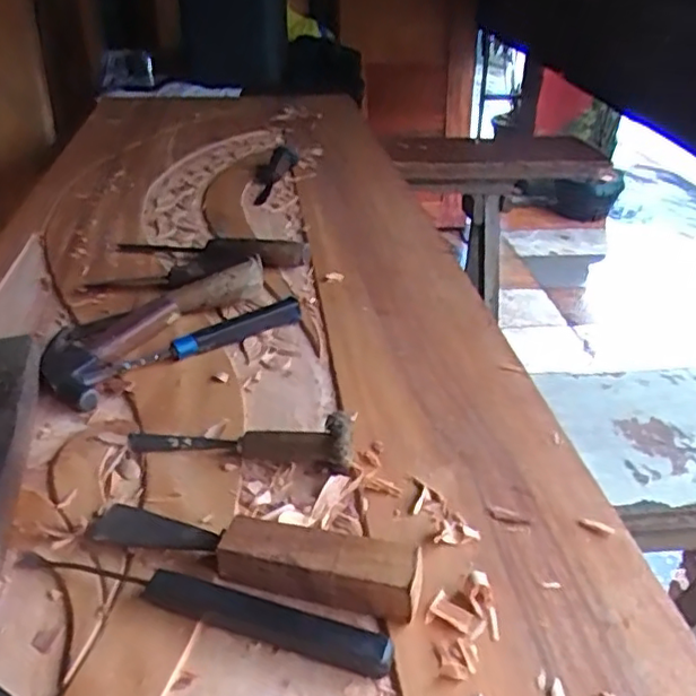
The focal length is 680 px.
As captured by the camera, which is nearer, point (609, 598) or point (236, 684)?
point (236, 684)

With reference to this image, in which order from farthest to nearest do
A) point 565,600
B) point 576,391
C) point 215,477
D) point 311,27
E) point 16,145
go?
point 311,27 → point 16,145 → point 576,391 → point 215,477 → point 565,600

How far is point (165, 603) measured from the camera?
1.383 feet

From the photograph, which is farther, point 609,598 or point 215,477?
point 215,477

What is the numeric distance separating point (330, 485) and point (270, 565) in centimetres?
10.4

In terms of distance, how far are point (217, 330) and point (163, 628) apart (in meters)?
0.324

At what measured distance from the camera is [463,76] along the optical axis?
7.673 feet

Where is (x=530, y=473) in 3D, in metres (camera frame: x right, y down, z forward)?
(0.141, 0.097, 0.527)

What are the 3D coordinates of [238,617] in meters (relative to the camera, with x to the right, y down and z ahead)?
(-0.065, 0.161, 0.409)

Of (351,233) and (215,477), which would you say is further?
(351,233)

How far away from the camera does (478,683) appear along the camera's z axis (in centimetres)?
38.6

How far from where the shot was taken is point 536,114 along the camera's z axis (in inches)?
106.46

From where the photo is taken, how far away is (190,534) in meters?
0.454

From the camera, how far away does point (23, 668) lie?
391 mm

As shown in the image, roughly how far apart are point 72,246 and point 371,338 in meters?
0.424

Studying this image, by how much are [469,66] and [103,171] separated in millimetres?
1614

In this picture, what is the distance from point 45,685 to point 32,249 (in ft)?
1.999

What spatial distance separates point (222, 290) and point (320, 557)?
0.374m

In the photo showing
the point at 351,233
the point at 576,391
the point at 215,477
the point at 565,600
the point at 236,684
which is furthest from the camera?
the point at 351,233

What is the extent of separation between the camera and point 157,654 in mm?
398

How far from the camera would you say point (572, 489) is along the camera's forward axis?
0.511 m

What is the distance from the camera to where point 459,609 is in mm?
424

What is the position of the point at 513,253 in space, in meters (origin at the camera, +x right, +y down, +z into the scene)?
(0.666, -0.379, 2.750)
